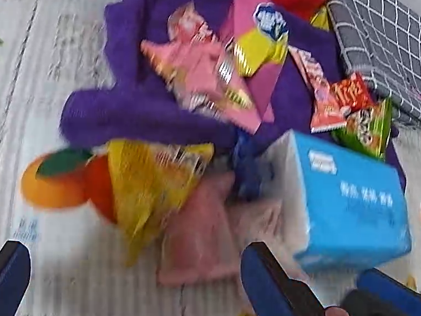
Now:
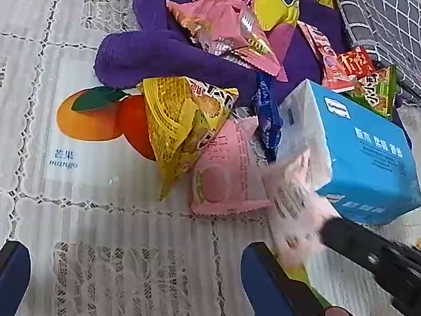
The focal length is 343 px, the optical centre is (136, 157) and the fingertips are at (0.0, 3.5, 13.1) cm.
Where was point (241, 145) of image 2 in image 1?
[213, 208]
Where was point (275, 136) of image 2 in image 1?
[252, 195]
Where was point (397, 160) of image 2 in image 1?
[387, 210]
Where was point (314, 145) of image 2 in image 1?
[293, 208]
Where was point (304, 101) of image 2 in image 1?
[285, 157]
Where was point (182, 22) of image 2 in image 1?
[158, 67]
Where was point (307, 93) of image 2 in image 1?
[290, 147]
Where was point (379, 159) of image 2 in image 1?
[365, 214]
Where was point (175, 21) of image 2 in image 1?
[149, 66]
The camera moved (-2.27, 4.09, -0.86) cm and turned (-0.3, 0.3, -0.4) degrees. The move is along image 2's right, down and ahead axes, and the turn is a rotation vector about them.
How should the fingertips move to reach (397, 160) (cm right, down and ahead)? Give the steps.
Same point in image 1: (387, 210)
Lens distortion: too large to triangulate
Estimated depth ≈ 23.5 cm
Right of the camera ≈ 22.9 cm
Down from the camera ≈ 0.3 cm
Offset = (right, down, depth) − fingertips = (22.9, 0.3, 23.5) − (0.0, 3.5, 13.1) = (22.9, -3.2, 10.4) cm
Would the fingertips close on that exact spot? no
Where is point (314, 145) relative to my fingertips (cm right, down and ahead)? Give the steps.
Same point in image 1: (293, 208)
Lens distortion: too large to triangulate
Estimated depth ≈ 21.7 cm
Right of the camera ≈ 12.5 cm
Down from the camera ≈ -0.9 cm
Offset = (right, down, depth) − fingertips = (12.5, -0.9, 21.7) − (0.0, 3.5, 13.1) = (12.5, -4.4, 8.6) cm
Would the fingertips close on that exact spot? no
